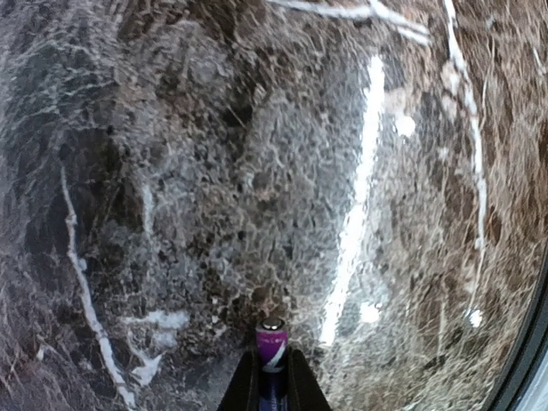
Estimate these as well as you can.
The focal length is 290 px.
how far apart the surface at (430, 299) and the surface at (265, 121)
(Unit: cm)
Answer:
approx 10.0 cm
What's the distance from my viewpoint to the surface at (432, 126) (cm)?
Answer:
Somewhere near 10.1 cm.
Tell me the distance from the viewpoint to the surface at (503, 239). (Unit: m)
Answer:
I'd estimate 0.111 m.
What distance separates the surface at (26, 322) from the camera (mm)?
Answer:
The surface at (26, 322) sits about 95 mm away.
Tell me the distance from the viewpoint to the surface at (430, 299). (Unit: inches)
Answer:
It's about 4.3 in away.
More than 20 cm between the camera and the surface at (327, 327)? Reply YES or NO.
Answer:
NO.
